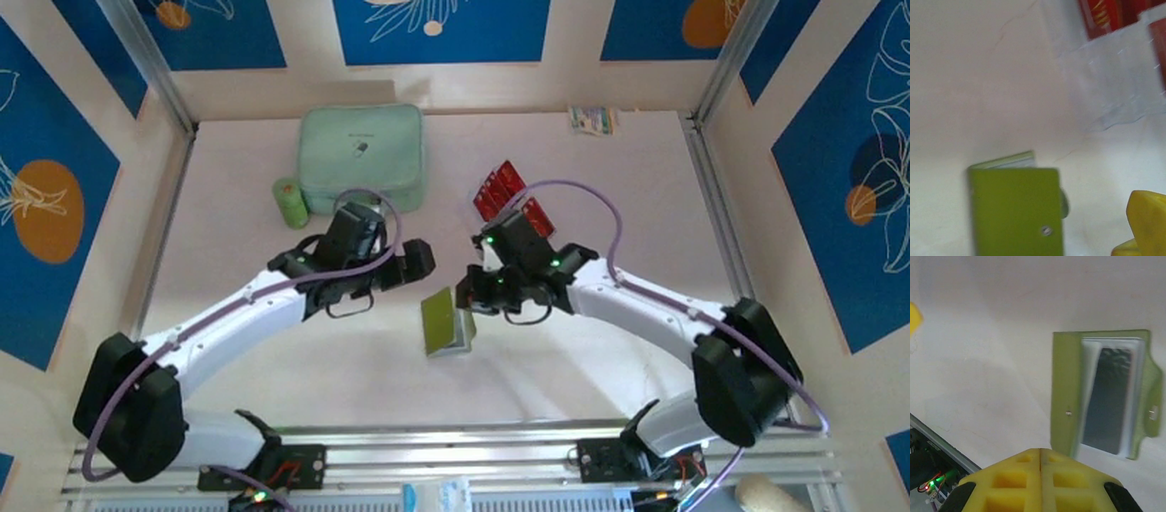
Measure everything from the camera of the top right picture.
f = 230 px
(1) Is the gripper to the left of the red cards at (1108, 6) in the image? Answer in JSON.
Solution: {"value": true}
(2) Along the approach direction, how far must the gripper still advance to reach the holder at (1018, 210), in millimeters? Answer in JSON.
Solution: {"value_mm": 69}
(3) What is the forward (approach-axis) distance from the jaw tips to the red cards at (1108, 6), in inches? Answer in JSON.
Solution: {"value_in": 7.8}
